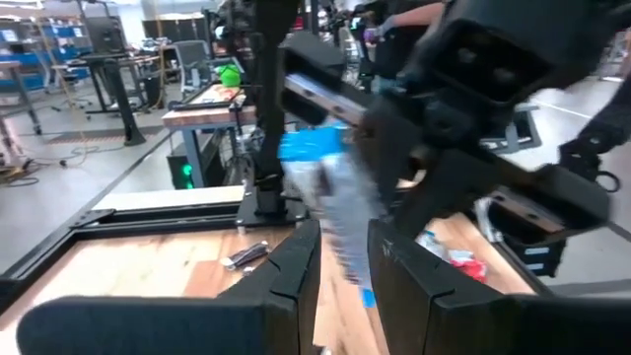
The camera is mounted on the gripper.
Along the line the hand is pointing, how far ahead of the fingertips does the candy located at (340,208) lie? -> 1.4 centimetres more.
